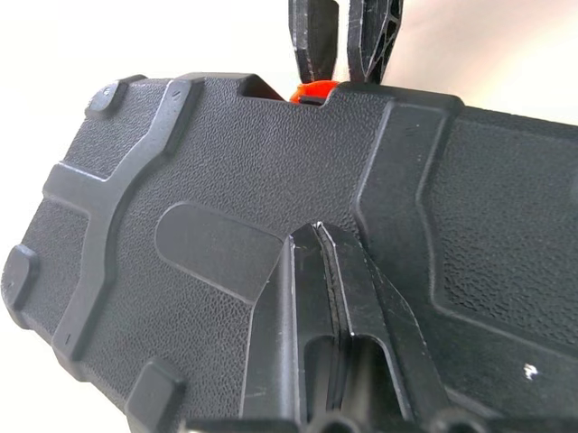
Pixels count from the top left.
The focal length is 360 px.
The camera sees the point at (258,208) at a depth of 11.7 cm.
By my estimate, the point at (293,48) is 15.2 cm from the camera.
For the point at (234,271) versus the point at (440,325), closer to the camera is the point at (440,325).
Looking at the point at (316,290) and the point at (361,13), the one further back is the point at (361,13).
The z-distance from the camera to the point at (548,375) is 7.7 cm.
